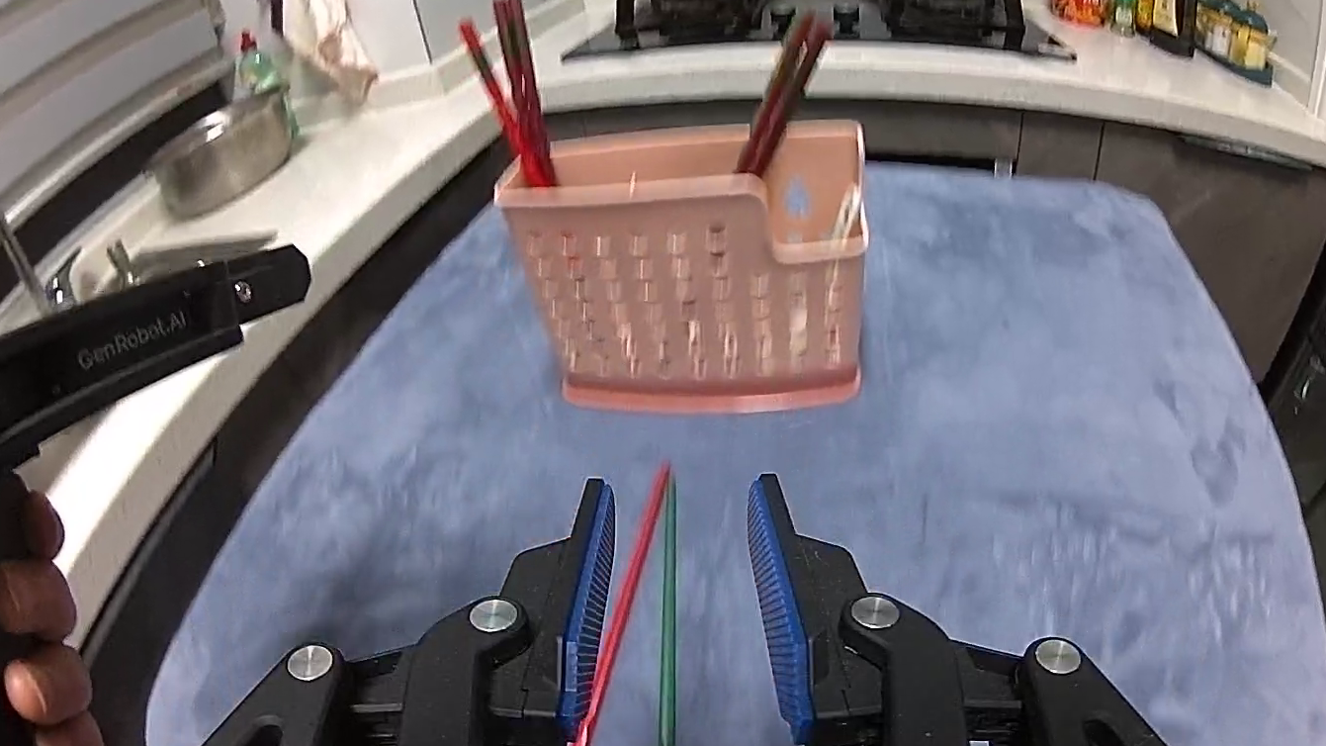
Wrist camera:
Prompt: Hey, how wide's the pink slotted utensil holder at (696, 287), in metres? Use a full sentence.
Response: Side to side, the width of the pink slotted utensil holder at (696, 287) is about 0.181 m.

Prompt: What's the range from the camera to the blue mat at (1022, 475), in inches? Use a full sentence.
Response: In this image, the depth of the blue mat at (1022, 475) is roughly 11.6 in.

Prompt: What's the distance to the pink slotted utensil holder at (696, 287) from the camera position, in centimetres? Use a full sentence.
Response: From where the picture was taken, the pink slotted utensil holder at (696, 287) is about 31.2 cm away.

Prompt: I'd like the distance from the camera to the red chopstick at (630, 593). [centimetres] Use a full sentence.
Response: From the viewpoint of this photo, the red chopstick at (630, 593) is 28.4 cm away.

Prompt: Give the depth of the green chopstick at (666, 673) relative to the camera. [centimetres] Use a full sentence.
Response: The range from the camera to the green chopstick at (666, 673) is 25.0 cm.

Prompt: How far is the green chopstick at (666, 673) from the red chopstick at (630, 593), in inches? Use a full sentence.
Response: The actual distance between the green chopstick at (666, 673) and the red chopstick at (630, 593) is close to 1.8 in.

